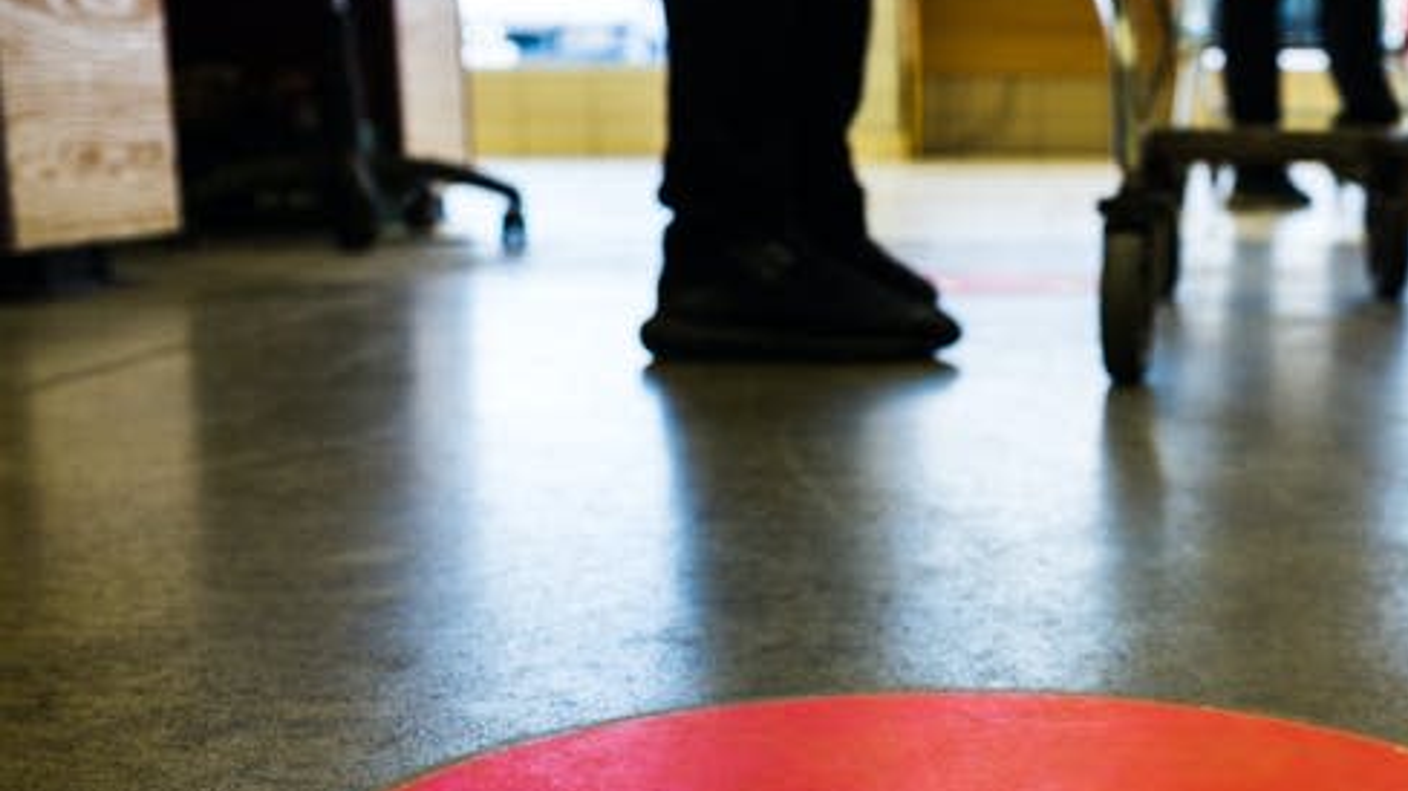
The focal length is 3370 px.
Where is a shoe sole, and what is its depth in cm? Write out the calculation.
Location: (783, 344)
Endpoints: (641, 339), (956, 339)
Span in pixels = 956 − 641 = 315 px
Physical span ≈ 28.8 cm
Depth = focal length × physical span ÷ span in pixels = 3370 × 28.8 ÷ 315 = 308.1 cm
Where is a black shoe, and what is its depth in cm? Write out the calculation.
Location: (789, 310)
Endpoints: (659, 298), (956, 324)
Span in pixels = √((956 − 659)² + (324 − 298)²) = 298 px
Physical span ≈ 27.2 cm
Depth = focal length × physical span ÷ span in pixels = 3370 × 27.2 ÷ 298 = 307.6 cm
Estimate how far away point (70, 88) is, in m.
3.716
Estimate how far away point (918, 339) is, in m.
3.094
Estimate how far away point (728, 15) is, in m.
2.960
